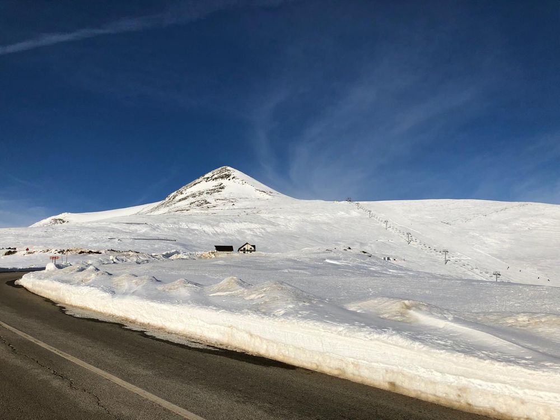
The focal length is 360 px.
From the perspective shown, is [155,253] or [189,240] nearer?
[155,253]

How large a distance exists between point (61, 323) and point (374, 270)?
61.8 feet

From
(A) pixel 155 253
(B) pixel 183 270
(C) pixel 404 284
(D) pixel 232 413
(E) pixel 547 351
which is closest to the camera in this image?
(D) pixel 232 413

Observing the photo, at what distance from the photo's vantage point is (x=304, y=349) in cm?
666

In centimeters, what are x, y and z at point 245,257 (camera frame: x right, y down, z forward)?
(-317, 436, 3347)

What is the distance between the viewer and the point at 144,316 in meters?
10.2

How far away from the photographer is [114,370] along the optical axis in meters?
6.04

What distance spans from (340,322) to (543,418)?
323 centimetres

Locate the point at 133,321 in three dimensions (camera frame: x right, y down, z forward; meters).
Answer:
(-4.25, 3.22, 10.52)

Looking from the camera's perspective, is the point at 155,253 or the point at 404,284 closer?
the point at 404,284

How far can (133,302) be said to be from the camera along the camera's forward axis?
10.8 m

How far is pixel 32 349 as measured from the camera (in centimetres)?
722

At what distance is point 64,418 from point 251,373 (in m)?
2.74

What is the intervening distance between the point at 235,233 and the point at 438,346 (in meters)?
59.9

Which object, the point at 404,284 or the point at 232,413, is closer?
the point at 232,413

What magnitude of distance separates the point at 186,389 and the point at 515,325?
6173 millimetres

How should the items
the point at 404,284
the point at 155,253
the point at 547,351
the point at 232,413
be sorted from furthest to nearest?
the point at 155,253
the point at 404,284
the point at 547,351
the point at 232,413

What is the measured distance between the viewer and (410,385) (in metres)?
5.29

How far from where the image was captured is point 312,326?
6805mm

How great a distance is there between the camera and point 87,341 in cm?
798

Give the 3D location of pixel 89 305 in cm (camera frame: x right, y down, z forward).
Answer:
(-661, 331, 1259)

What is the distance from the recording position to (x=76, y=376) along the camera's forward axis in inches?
225

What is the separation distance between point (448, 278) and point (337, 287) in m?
7.25
